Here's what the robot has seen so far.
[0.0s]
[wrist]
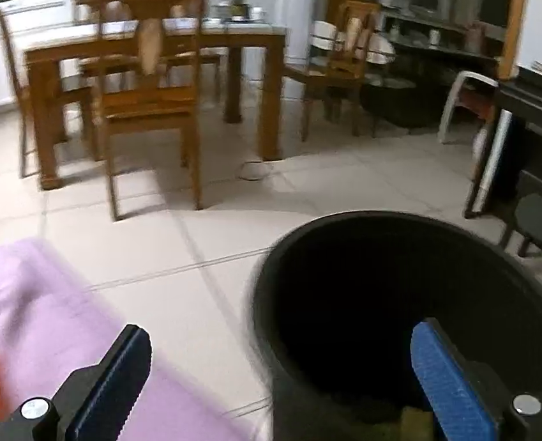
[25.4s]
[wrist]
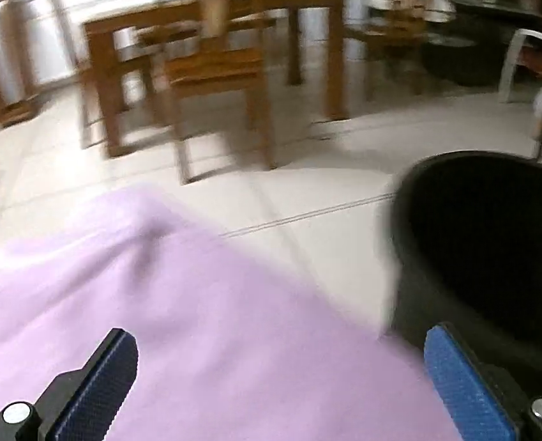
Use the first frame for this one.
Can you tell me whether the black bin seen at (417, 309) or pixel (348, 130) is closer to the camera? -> the black bin seen at (417, 309)
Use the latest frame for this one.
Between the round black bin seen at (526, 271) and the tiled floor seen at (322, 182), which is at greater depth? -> the tiled floor
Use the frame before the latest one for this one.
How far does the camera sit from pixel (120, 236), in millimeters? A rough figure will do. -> 1578 millimeters
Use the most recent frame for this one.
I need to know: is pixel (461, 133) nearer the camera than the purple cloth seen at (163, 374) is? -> nope
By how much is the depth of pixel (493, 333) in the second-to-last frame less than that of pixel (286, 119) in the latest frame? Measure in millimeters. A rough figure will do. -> 1926 millimeters
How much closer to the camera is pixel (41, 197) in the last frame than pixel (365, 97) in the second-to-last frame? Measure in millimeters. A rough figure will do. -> 1429 millimeters
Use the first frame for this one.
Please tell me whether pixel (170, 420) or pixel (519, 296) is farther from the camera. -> pixel (519, 296)
